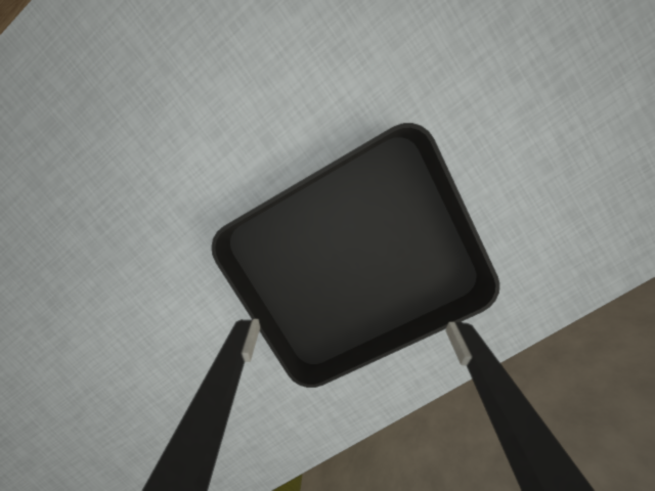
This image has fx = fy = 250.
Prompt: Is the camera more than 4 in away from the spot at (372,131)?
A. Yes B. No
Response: A

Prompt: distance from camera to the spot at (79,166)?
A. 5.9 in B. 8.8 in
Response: B

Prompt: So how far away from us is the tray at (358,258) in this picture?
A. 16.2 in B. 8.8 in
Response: B

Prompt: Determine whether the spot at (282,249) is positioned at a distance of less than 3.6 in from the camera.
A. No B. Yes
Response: A

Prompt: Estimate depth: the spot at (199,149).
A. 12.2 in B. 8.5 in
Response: B

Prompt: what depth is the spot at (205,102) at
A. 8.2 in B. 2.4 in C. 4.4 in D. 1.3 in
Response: A

